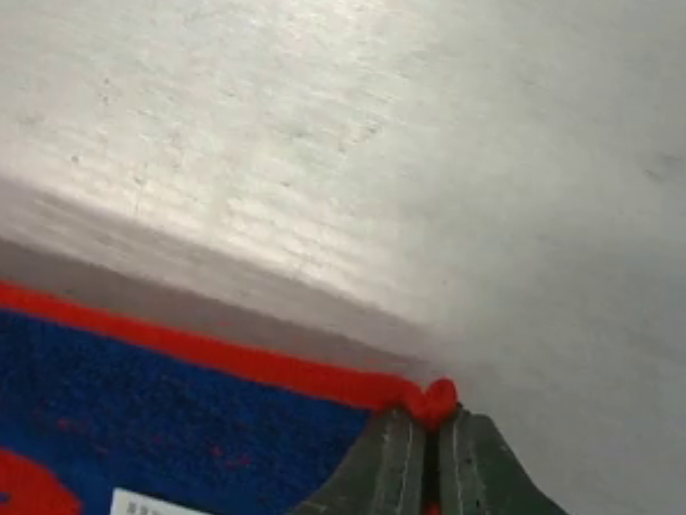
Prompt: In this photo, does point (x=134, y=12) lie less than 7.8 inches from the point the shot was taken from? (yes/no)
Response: Yes.

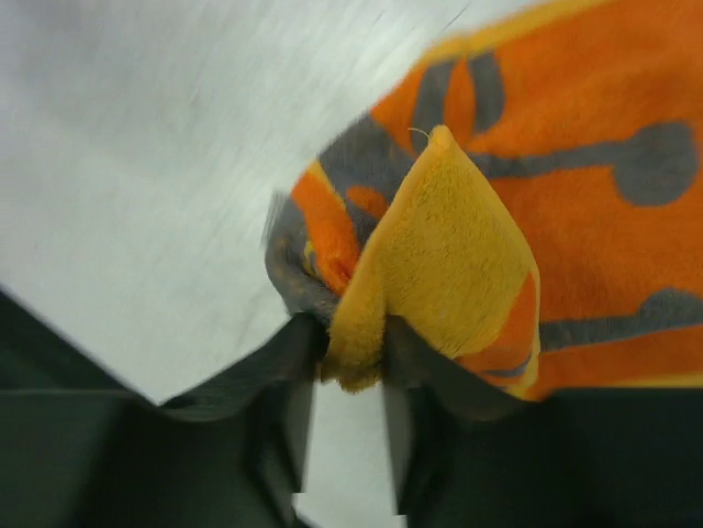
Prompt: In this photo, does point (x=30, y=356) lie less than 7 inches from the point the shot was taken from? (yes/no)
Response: No.

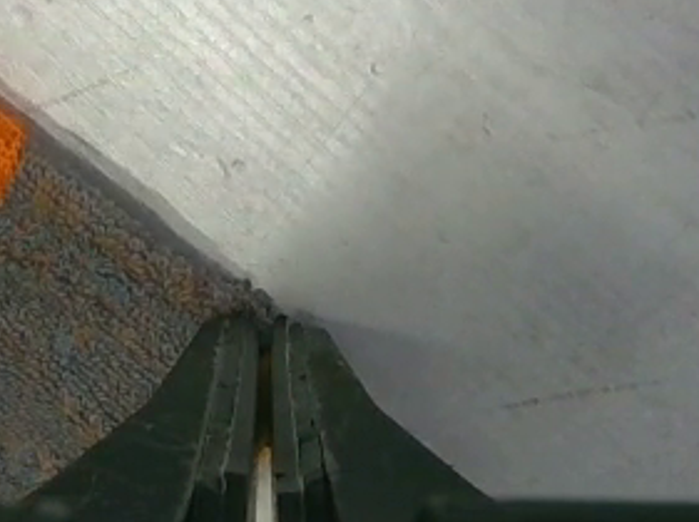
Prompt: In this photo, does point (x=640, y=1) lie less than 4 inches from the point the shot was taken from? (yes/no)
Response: No.

